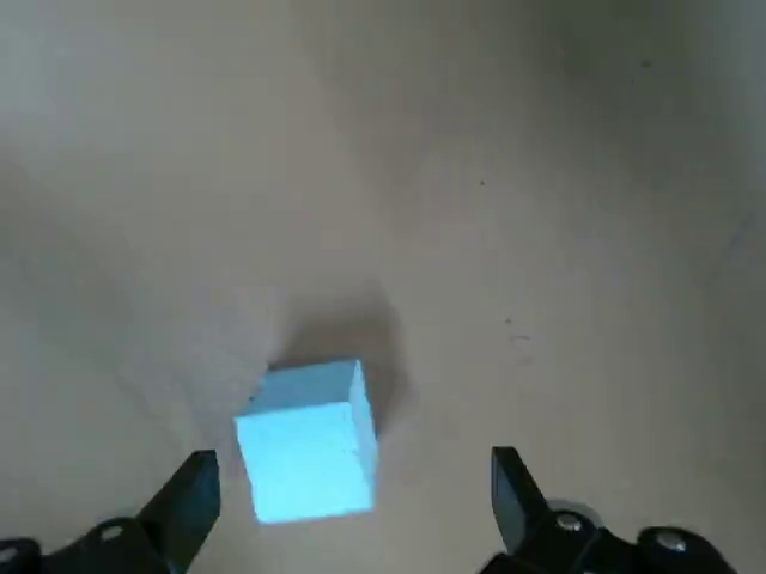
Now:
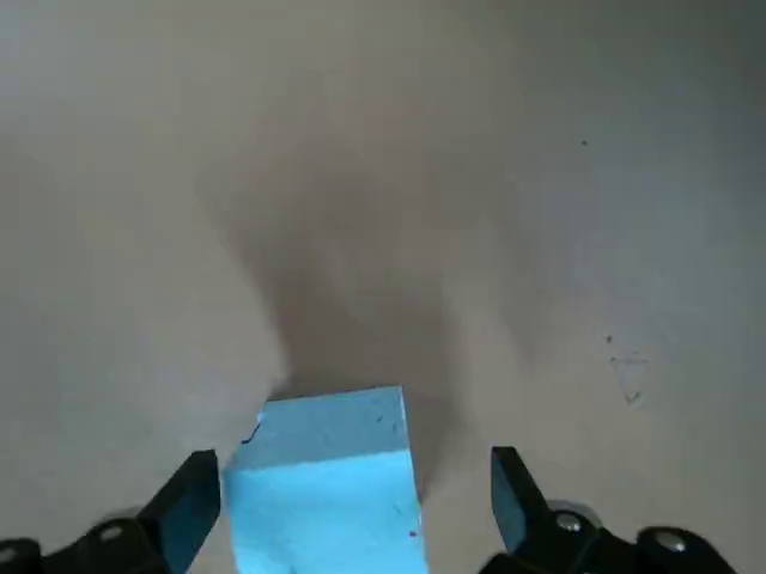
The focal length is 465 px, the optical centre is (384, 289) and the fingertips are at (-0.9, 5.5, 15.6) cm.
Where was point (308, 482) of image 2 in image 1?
[288, 423]
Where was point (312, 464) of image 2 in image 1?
[290, 412]
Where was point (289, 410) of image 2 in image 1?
[280, 374]
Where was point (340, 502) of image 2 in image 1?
[308, 437]
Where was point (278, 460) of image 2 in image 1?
[271, 409]
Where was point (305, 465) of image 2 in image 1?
[287, 412]
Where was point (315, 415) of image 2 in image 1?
[297, 378]
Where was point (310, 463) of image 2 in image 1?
[289, 411]
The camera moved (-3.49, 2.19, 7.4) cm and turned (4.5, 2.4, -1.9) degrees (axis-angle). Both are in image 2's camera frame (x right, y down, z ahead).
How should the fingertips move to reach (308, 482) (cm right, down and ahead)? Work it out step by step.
Same point in image 1: (288, 423)
Lens distortion: small
With the camera's turn undone = (288, 423) rotated by (-4.5, -2.4, 1.9) degrees = (259, 461)
Shift in x = 259 - 308 = -49 px
Pixels from centre = 259 - 384 = -125 px
Depth = (focal length * move right - pixels from centre * move ahead) / shift = (465 * (-3.49) - (-125) * 7.4) / (-49) = (-1622.85 - (-925)) / (-49) = -697.85 / (-49) = 14.2 cm
Right of the camera = (x - centre x) * depth / focal length = (308 - 384) * 14.2 / 465 = -2.3 cm
Down from the camera = (y - centre y) * depth / focal length = (482 - 289) * 14.2 / 465 = 5.9 cm
Offset = (right, down, depth) - fingertips = (-2.3, 5.9, 14.2) - (-0.9, 5.5, 15.6) = (-1.4, 0.4, -1.4) cm
Would closing now pinch that exact spot? yes
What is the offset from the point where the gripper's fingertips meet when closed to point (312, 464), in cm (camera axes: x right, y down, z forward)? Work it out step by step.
Same point in image 1: (290, 412)
Lens distortion: small
With the camera's turn undone = (290, 412) rotated by (-4.5, -2.4, 1.9) degrees = (262, 450)
Shift in x = 262 - 312 = -50 px
Pixels from centre = 262 - 384 = -122 px
Depth = (focal length * move right - pixels from centre * move ahead) / shift = (465 * (-3.49) - (-122) * 7.4) / (-50) = (-1622.85 - (-902.8)) / (-50) = -720.05 / (-50) = 14.4 cm
Right of the camera = (x - centre x) * depth / focal length = (312 - 384) * 14.4 / 465 = -2.2 cm
Down from the camera = (y - centre y) * depth / focal length = (464 - 289) * 14.4 / 465 = 5.4 cm
Offset = (right, down, depth) - fingertips = (-2.2, 5.4, 14.4) - (-0.9, 5.5, 15.6) = (-1.3, -0.1, -1.2) cm
Would closing now pinch that exact spot? yes
